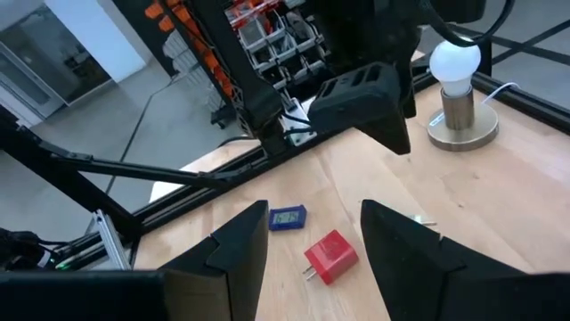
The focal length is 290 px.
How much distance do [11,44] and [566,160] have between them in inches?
258.93

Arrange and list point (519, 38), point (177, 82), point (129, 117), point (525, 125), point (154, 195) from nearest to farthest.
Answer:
point (525, 125) → point (154, 195) → point (519, 38) → point (129, 117) → point (177, 82)

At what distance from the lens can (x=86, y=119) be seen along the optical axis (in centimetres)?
481.9

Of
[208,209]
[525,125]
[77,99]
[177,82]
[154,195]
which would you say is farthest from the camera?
[77,99]

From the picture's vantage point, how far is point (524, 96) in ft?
1.395

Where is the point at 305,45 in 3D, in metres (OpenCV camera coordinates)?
(0.133, -0.823, 2.045)

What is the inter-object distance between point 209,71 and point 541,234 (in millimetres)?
2512

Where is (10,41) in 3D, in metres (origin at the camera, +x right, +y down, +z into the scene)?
(-4.366, -1.895, 4.514)

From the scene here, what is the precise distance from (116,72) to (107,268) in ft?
17.748

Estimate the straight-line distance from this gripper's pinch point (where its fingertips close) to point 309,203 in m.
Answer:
0.383

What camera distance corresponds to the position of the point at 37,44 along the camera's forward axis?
462.5 centimetres

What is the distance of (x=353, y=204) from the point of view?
446mm

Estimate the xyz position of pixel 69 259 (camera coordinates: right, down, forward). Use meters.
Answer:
(-0.501, 0.227, 0.656)

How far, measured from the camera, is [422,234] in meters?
0.073

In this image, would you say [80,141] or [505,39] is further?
[80,141]

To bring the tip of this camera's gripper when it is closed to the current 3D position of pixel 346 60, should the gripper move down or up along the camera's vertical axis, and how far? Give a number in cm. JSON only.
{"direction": "up", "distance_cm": 9.5}

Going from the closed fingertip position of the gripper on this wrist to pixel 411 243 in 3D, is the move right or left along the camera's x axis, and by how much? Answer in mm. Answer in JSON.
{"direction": "right", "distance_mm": 20}

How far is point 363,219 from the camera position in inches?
4.06

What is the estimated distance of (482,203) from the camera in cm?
36.0

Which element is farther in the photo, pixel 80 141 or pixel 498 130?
pixel 80 141

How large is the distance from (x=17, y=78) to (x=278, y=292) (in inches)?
252.45

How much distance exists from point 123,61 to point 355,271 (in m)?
5.723

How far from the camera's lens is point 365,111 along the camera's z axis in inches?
6.65

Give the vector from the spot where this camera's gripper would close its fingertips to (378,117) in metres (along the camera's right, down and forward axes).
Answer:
(0.044, -0.044, 0.059)

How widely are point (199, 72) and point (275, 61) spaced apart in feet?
2.855

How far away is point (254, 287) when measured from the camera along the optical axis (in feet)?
0.266

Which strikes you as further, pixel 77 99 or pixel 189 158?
pixel 77 99
